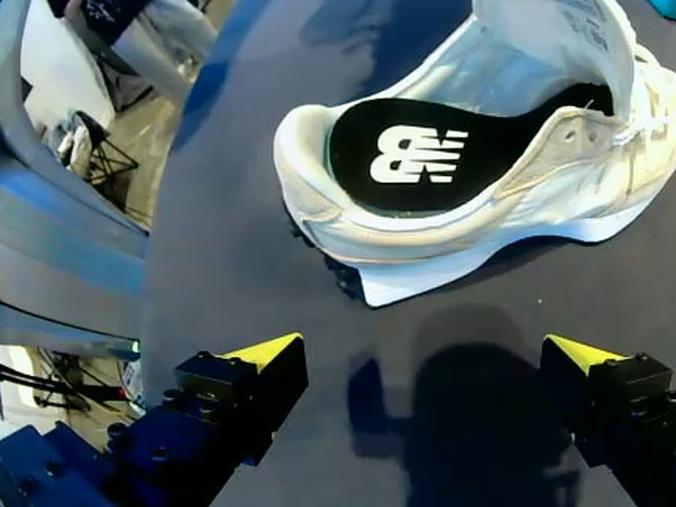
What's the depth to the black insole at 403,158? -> 144 mm
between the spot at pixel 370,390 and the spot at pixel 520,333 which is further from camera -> The spot at pixel 370,390
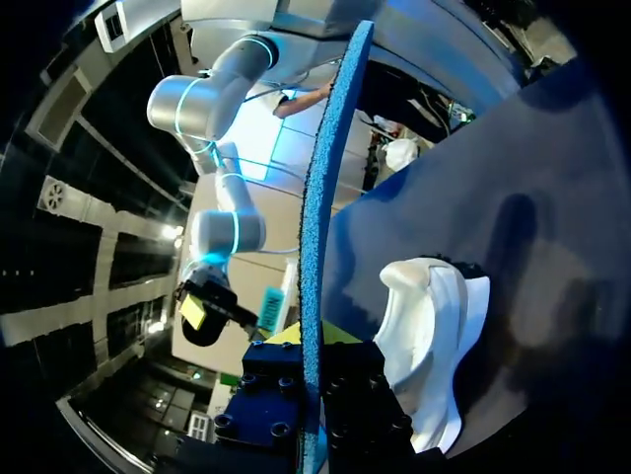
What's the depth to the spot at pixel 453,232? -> 245 mm
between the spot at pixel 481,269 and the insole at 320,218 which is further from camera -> The spot at pixel 481,269
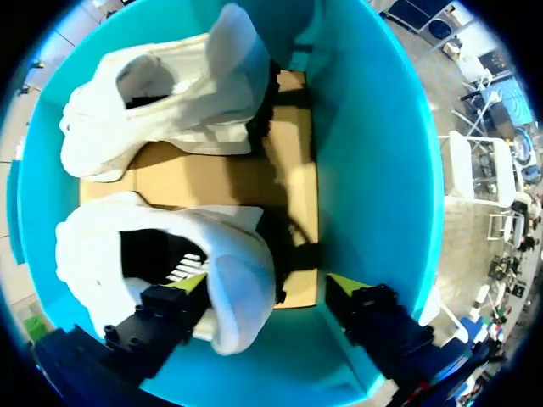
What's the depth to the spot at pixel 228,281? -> 71 mm
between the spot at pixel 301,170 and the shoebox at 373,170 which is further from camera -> The spot at pixel 301,170
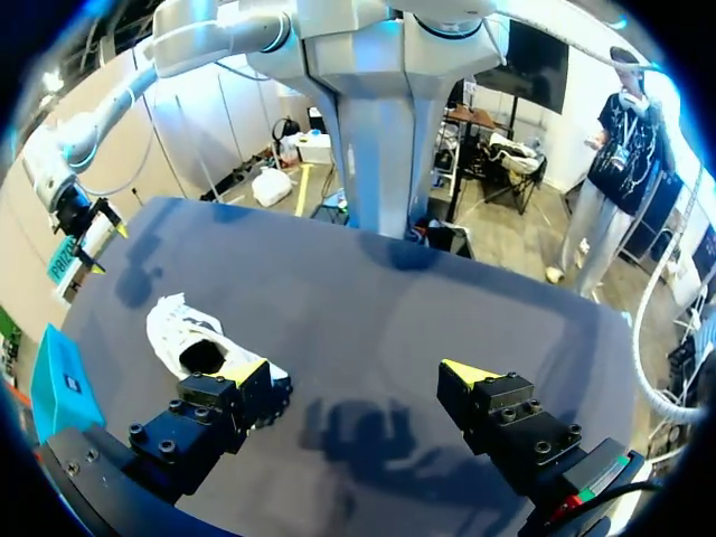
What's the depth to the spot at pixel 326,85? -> 454 mm
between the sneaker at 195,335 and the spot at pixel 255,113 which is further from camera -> The spot at pixel 255,113
